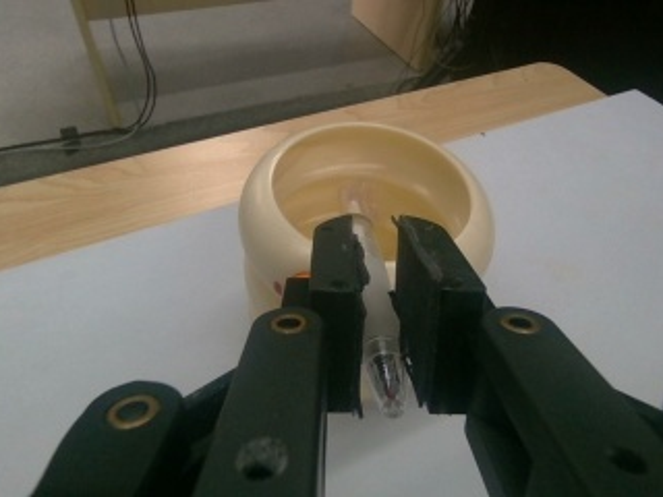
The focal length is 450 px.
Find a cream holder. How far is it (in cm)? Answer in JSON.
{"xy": [367, 166], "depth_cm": 22.0}
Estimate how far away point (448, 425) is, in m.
0.218
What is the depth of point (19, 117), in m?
1.489
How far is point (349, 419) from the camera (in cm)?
21.6
